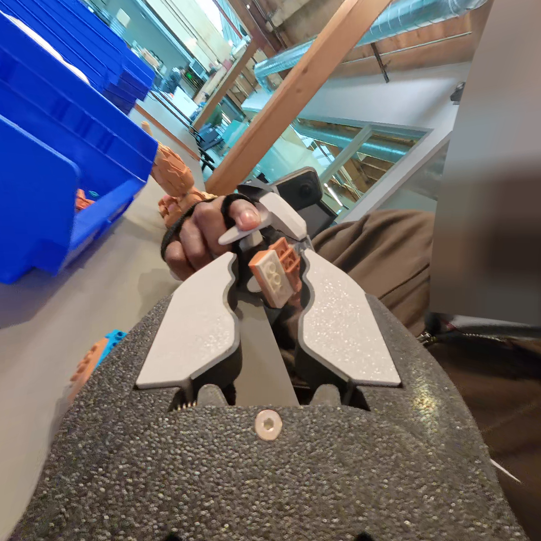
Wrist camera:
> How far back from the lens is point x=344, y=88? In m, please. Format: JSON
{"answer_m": 3.774}
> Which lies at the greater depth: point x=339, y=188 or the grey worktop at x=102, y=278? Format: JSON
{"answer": "point x=339, y=188"}
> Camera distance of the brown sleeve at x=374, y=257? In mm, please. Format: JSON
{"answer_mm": 343}
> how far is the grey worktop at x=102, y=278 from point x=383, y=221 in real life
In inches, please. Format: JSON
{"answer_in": 15.0}
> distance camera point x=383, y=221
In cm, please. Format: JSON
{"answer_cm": 36.8}
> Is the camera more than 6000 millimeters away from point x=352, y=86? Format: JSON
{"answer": false}
